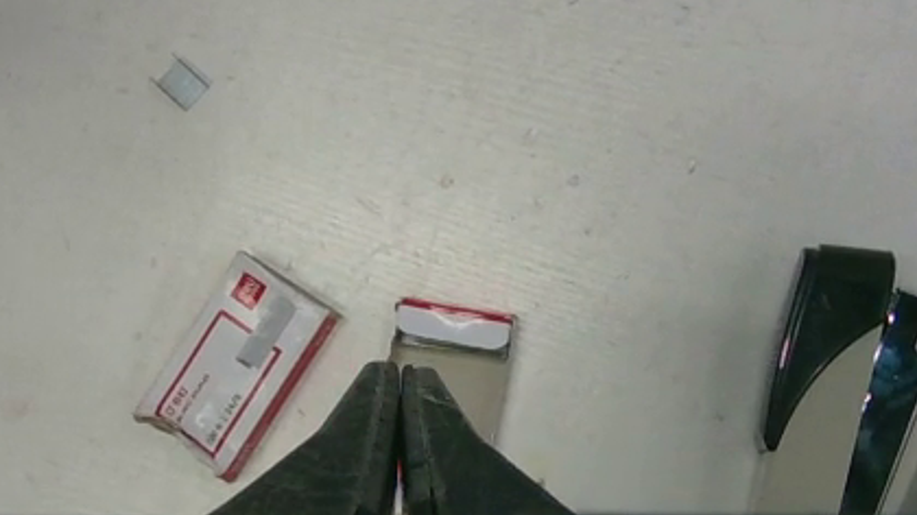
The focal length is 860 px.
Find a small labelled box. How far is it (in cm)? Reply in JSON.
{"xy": [239, 365], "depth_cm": 28.4}
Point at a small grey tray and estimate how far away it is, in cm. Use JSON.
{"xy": [453, 339], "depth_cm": 27.6}
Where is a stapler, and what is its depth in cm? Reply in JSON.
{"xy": [878, 387], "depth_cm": 23.7}
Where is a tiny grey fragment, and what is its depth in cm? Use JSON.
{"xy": [180, 81], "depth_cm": 31.8}
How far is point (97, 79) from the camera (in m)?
0.324
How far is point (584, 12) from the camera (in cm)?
29.6
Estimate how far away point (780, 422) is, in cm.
24.0
